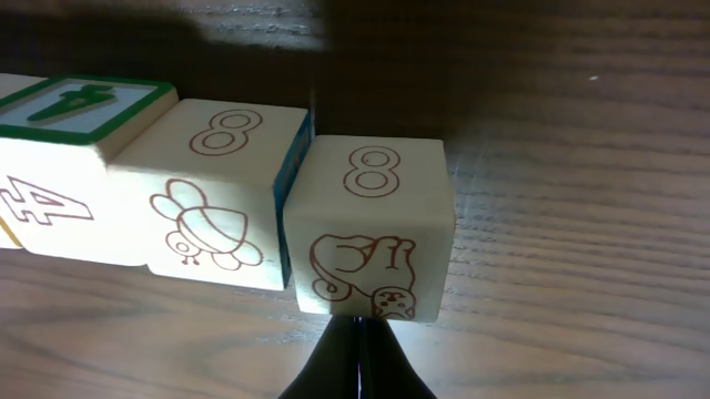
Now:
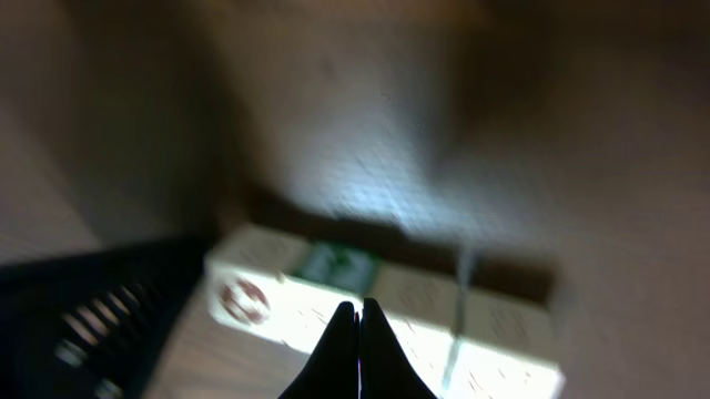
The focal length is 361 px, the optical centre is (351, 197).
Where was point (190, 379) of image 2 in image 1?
[27, 319]
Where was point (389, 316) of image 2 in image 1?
[159, 176]
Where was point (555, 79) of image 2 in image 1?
out of view
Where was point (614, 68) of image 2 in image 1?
out of view
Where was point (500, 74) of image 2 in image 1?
out of view
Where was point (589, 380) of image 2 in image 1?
[516, 237]
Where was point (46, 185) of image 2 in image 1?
out of view
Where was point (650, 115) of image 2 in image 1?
out of view
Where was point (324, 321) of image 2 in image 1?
[61, 206]
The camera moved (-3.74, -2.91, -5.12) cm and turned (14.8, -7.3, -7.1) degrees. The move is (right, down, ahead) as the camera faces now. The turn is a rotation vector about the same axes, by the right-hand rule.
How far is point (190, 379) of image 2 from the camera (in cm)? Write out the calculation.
Match in image 1: (27, 319)
Lens distortion: small
Without the rotation = (27, 319) rotated by (-14.8, 7.3, 7.1) degrees = (55, 374)
Shift in x = 55 - 190 = -135 px
Pixels from centre = 55 - 351 = -296 px
Depth = (focal length * move right - pixels from centre * move ahead) / shift = (361 * (-3.74) - (-296) * (-5.12)) / (-135) = (-1350.14 - 1515.52) / (-135) = -2865.66 / (-135) = 21.2 cm
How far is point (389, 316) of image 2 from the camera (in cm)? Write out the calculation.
Match in image 1: (159, 176)
Lens distortion: small
Without the rotation = (159, 176) rotated by (-14.8, 7.3, 7.1) degrees = (211, 249)
Shift in x = 211 - 389 = -178 px
Pixels from centre = 211 - 351 = -140 px
Depth = (focal length * move right - pixels from centre * move ahead) / shift = (361 * (-3.74) - (-140) * (-5.12)) / (-178) = (-1350.14 - 716.8) / (-178) = -2066.94 / (-178) = 11.6 cm
